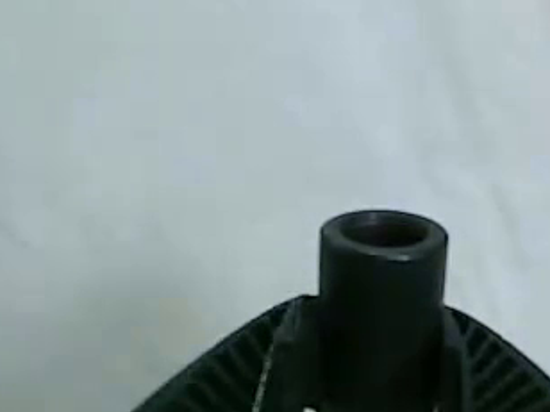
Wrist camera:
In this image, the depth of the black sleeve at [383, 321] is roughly 119 millimetres.
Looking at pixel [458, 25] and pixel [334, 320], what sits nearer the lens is pixel [334, 320].
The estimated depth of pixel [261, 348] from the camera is 120 millimetres.
